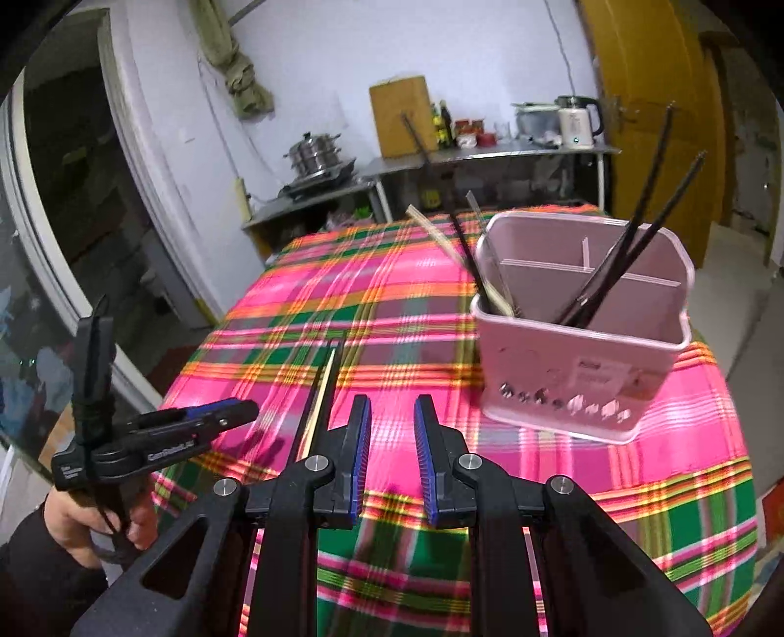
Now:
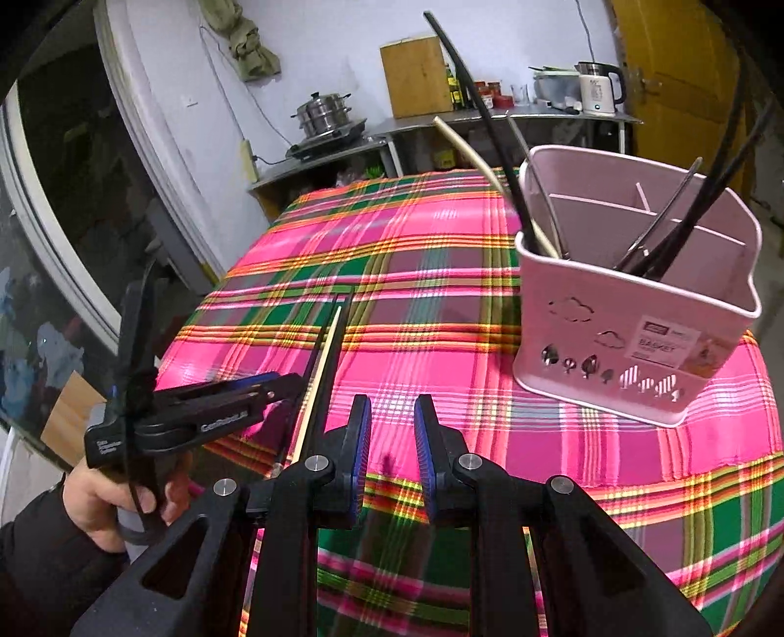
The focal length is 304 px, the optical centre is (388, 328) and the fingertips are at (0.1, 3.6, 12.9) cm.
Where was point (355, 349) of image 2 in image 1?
[348, 387]
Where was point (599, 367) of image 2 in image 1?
[549, 397]
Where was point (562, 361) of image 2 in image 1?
[517, 394]
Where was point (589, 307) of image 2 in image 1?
[533, 352]
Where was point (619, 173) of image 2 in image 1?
[567, 233]
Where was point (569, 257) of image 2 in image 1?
[518, 311]
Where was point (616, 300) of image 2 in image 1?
[552, 346]
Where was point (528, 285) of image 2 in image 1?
[483, 338]
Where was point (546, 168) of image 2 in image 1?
[502, 236]
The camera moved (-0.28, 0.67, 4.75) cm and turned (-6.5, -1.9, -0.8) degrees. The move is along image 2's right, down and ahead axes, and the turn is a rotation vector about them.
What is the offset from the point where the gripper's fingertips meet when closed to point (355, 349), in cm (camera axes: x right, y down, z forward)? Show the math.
Same point in image 1: (348, 387)
Lens distortion: small
With the camera's turn undone = (348, 387) rotated by (6.5, 1.9, 0.8) degrees = (358, 351)
Shift in x = 358 - 355 = 3 px, too small to triangulate
Estimated depth ≈ 26.9 cm
Right of the camera = (x - centre x) · depth / focal length = (355 - 388) · 26.9 / 304 = -2.9 cm
Down from the camera = (y - centre y) · depth / focal length = (349 - 328) · 26.9 / 304 = 1.9 cm
Offset = (right, down, depth) - fingertips = (-2.9, 1.9, 26.9) - (0.1, 3.6, 12.9) = (-3.0, -1.7, 14.0) cm
If I closed now, would that point be between the fingertips? no
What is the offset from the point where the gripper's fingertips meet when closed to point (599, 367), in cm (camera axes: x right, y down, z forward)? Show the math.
Same point in image 1: (549, 397)
Lens distortion: too large to triangulate
Estimated depth ≈ 14.7 cm
Right of the camera ≈ 12.5 cm
Down from the camera ≈ 2.3 cm
Offset = (right, down, depth) - fingertips = (12.5, 2.3, 14.7) - (0.1, 3.6, 12.9) = (12.4, -1.3, 1.8) cm
If I closed now, would that point be between the fingertips? no
